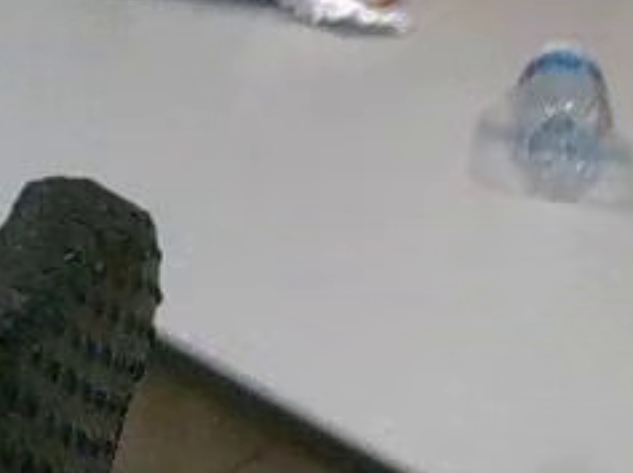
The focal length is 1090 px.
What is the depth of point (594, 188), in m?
0.54
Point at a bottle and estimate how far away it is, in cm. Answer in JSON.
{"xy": [564, 121], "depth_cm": 56.8}
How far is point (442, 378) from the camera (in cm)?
37.2
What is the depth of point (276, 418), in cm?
34.3
